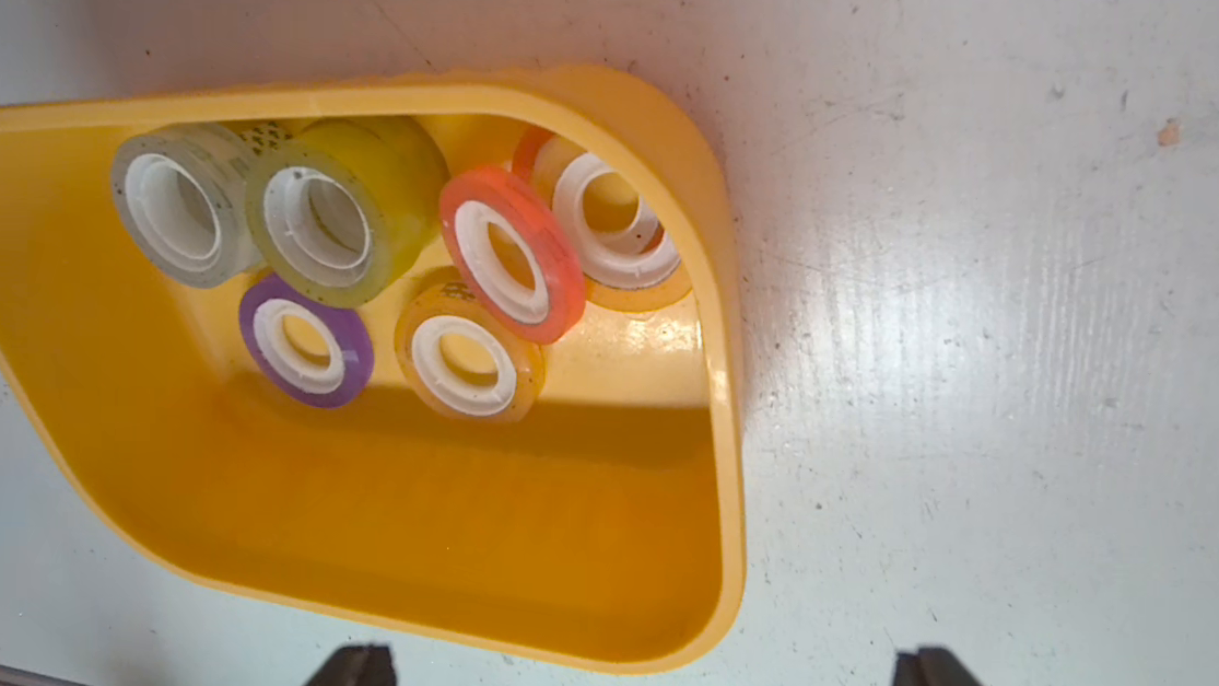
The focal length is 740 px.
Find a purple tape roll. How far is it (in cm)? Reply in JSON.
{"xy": [316, 381], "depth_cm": 29.0}
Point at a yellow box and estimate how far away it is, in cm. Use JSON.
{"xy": [550, 536], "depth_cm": 25.7}
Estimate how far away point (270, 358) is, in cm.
29.1
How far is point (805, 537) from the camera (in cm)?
26.1
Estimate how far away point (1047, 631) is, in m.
0.249
